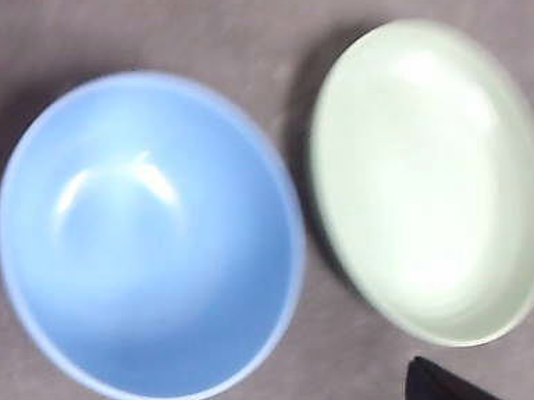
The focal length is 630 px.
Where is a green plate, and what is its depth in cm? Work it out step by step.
Position in the image: (433, 170)
Endpoints: (381, 27), (486, 341)
Size in the image = √((486 − 381)² + (341 − 27)²) = 331 px
Physical size ≈ 19.7 cm
Distance = focal length × physical size / size in the image = 630 × 19.7 / 331 = 37.5 cm
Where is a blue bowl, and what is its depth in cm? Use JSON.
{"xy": [152, 232], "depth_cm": 31.1}
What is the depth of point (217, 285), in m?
0.310
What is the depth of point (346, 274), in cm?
36.7
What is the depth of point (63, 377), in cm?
28.8
